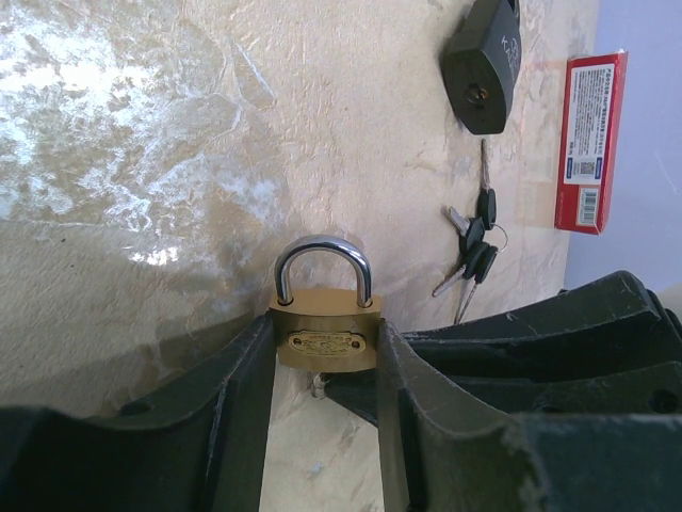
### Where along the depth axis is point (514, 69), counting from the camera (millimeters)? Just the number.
230

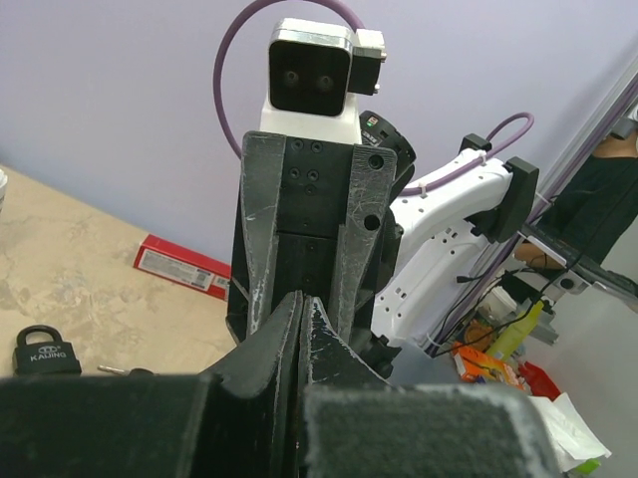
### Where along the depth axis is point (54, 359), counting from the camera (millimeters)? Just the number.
410

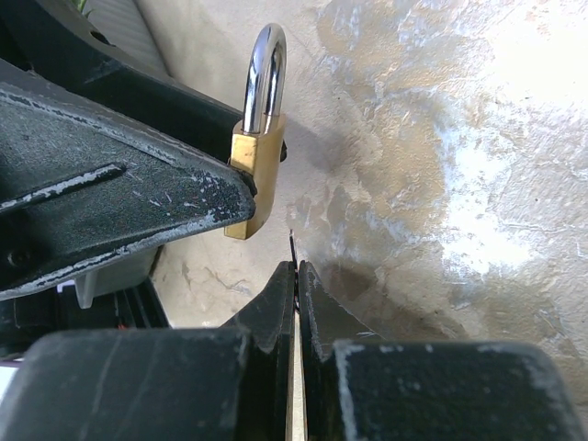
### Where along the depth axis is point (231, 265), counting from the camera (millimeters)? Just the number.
225

